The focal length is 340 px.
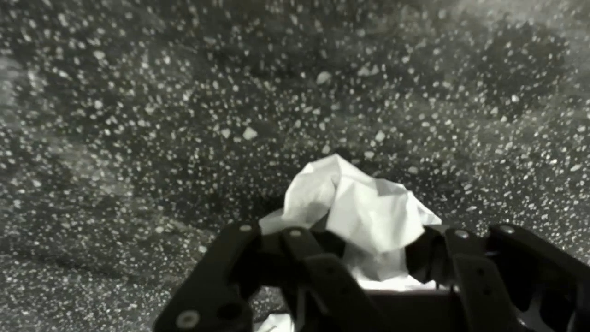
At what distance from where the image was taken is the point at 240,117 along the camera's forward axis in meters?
0.135

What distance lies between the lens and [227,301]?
0.308 feet

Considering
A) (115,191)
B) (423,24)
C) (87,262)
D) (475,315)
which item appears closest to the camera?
(475,315)

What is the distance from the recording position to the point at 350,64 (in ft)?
0.400

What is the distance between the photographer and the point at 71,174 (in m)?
0.151

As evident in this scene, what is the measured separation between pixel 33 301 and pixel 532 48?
0.287 meters

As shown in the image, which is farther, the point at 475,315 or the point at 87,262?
the point at 87,262

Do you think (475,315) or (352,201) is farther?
(352,201)

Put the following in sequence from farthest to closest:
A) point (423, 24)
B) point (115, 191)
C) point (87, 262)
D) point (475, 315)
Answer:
point (87, 262)
point (115, 191)
point (423, 24)
point (475, 315)

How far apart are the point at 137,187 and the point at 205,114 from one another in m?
0.052

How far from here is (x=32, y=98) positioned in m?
0.130

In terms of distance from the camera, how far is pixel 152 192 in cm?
15.7

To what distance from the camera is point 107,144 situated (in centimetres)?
14.2

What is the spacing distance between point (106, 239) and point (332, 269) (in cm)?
13.4

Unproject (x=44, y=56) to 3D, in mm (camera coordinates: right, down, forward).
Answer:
(-90, -40, 121)

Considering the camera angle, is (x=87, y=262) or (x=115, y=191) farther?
(x=87, y=262)

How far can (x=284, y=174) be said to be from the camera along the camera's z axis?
15.1cm

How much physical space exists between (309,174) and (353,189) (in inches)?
0.77

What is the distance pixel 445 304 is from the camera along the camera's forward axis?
91mm

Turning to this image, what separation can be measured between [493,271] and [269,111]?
0.092m

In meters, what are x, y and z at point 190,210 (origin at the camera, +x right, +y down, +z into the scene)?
(-0.051, 0.021, 0.163)

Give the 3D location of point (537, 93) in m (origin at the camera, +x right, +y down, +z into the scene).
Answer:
(0.091, -0.028, 0.128)

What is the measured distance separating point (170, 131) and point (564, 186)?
0.176 metres
